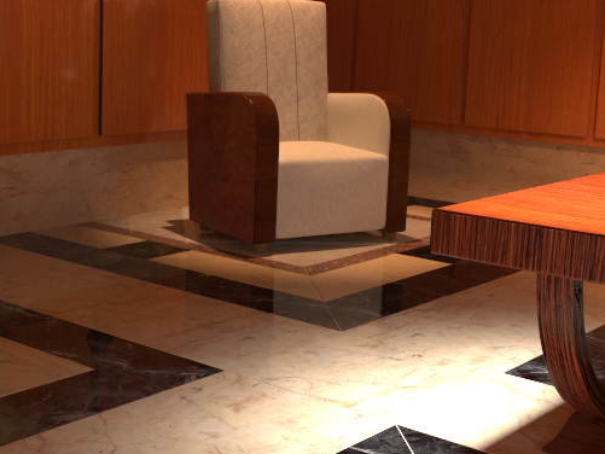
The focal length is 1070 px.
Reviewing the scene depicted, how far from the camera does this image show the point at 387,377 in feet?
8.87

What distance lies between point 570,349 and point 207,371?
0.97 meters

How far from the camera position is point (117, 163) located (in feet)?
15.1

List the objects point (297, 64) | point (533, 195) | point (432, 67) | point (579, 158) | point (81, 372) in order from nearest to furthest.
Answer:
point (533, 195) → point (81, 372) → point (297, 64) → point (579, 158) → point (432, 67)

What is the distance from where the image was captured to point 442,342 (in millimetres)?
3025

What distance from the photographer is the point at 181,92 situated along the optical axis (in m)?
4.79

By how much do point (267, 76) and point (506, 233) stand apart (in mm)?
2614

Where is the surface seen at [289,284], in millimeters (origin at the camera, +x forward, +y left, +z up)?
(3599, 46, -191)

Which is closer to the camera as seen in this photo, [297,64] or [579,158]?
[297,64]

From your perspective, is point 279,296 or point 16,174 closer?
point 279,296

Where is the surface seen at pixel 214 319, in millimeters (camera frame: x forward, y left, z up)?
(3140, 260, -271)

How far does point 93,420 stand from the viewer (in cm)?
231

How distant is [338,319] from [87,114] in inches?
66.9

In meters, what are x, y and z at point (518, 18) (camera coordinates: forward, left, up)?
(6.16, -1.23, 1.19)

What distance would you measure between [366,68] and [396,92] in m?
0.27

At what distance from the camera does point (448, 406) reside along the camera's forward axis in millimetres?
2520

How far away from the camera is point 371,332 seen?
308 centimetres

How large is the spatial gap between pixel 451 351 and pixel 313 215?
1.29 m

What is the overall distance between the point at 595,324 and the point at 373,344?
2.48ft

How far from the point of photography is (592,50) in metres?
5.93

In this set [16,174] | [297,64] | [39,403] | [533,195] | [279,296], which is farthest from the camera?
[297,64]

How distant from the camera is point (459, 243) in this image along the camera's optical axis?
6.46 ft
